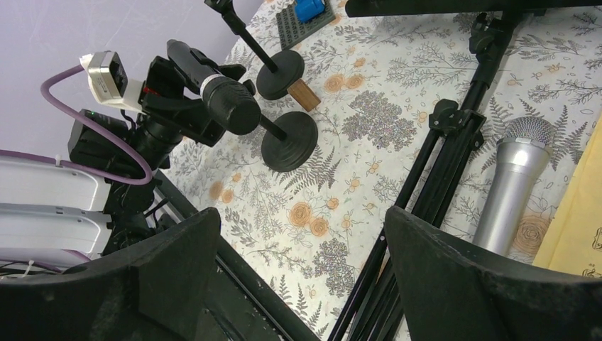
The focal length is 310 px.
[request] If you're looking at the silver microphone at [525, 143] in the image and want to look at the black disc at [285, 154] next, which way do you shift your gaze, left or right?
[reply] left
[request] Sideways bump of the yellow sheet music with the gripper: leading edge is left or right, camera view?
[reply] right
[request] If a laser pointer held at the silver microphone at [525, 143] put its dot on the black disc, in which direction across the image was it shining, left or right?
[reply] left
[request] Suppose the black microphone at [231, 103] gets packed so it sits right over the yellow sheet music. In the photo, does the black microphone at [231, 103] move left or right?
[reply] right
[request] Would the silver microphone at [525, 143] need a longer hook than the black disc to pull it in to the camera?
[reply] no
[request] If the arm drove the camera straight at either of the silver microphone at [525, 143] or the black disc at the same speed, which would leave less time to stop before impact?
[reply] the silver microphone
